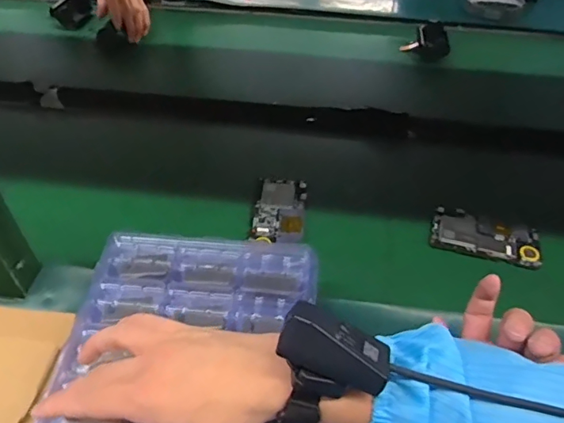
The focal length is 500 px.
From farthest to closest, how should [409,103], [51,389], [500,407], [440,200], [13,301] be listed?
[409,103] > [440,200] > [13,301] > [51,389] > [500,407]

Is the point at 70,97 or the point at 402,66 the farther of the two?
the point at 402,66

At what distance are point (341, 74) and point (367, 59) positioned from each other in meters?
0.06

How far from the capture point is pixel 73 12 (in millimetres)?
949

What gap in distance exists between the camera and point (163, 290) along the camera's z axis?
0.47 m

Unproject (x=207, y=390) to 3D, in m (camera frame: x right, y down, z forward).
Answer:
(-0.050, 0.118, 0.333)

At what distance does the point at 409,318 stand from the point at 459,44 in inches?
23.55

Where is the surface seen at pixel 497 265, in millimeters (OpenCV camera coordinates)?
(247, 62, 578)

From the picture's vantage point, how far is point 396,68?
92.5 centimetres

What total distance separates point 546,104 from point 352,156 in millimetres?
368

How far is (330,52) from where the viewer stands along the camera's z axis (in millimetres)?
948

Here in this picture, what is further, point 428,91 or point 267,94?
point 267,94

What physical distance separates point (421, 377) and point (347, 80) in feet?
2.47

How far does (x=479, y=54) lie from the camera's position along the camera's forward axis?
2.941 ft

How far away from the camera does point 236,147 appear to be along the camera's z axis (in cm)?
78.5

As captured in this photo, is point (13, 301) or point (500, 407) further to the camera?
point (13, 301)

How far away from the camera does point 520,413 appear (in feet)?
0.99

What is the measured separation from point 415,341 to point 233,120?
0.52 m

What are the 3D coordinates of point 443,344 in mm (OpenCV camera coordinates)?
(105, 87, 329)

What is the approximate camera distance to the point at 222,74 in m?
1.03

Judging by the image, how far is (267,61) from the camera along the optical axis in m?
1.00

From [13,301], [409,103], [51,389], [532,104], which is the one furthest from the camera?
[409,103]
